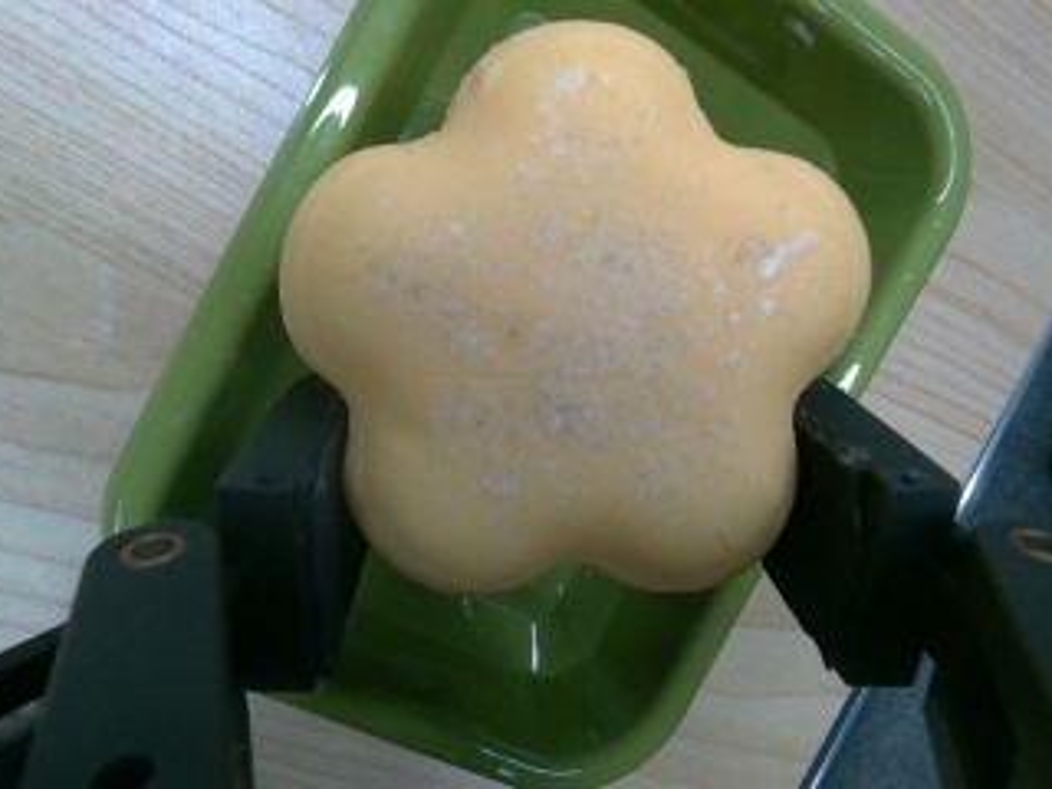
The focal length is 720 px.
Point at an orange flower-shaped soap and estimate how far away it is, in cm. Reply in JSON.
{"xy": [576, 274], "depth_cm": 7.0}
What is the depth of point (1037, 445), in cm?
100.7
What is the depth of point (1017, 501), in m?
1.013
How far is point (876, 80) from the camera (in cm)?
11.1
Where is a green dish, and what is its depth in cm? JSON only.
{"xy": [534, 682], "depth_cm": 13.2}
